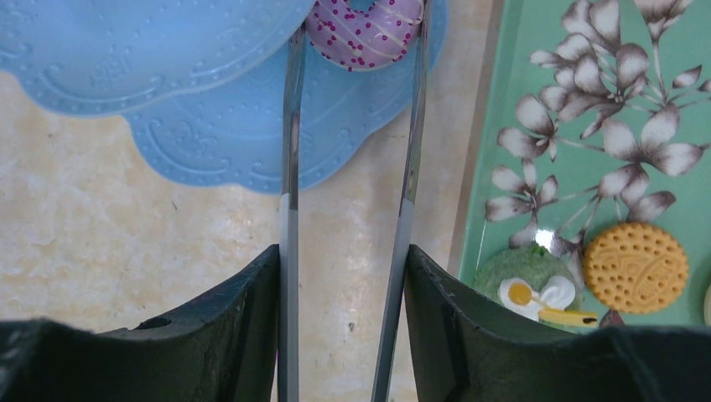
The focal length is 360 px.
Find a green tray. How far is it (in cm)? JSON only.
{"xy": [537, 84], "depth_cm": 20.6}
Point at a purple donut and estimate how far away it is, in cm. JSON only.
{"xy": [365, 28], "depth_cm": 16.3}
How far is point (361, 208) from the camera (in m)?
0.237
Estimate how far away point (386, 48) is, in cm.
16.6
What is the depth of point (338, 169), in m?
0.217
